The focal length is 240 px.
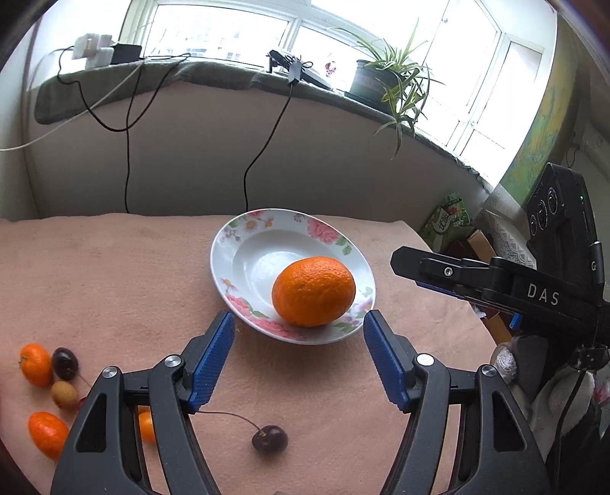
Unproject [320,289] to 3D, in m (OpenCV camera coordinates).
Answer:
(0.015, 0.028, 0.173)

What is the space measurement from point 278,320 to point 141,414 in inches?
5.68

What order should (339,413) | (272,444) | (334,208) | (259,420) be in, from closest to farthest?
(272,444), (259,420), (339,413), (334,208)

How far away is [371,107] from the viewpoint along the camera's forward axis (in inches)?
16.56

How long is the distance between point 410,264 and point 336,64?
121.6 centimetres

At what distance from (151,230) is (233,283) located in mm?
136

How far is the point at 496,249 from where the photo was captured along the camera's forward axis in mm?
888

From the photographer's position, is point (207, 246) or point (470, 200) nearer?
point (207, 246)

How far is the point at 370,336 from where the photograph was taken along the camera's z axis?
0.343 ft

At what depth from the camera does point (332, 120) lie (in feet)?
1.335

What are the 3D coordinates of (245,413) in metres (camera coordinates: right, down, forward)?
(-0.042, 0.125, 0.147)

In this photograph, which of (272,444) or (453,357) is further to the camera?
(453,357)

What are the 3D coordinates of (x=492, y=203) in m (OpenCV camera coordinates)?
(0.936, -0.240, 0.832)

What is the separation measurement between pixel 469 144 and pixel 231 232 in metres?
2.213

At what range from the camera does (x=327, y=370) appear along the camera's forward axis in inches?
7.74

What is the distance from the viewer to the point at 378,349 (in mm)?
94

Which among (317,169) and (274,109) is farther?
(317,169)

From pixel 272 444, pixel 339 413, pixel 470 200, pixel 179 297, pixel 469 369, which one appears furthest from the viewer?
pixel 470 200

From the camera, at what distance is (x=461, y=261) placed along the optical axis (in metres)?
0.106

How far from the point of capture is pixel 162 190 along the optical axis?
14.53 inches

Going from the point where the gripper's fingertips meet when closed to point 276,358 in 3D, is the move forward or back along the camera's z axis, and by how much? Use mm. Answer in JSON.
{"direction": "forward", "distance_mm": 62}

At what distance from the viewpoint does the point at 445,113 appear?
4.391 ft

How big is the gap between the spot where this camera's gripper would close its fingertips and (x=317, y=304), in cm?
4.6

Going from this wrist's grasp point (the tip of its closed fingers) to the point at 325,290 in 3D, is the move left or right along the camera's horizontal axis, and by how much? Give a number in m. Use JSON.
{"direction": "right", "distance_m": 0.019}

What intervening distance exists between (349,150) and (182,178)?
0.348m

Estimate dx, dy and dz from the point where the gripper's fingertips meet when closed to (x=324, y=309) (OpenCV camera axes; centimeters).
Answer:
(1.9, 0.9, 4.6)

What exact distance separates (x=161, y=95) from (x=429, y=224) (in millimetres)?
910
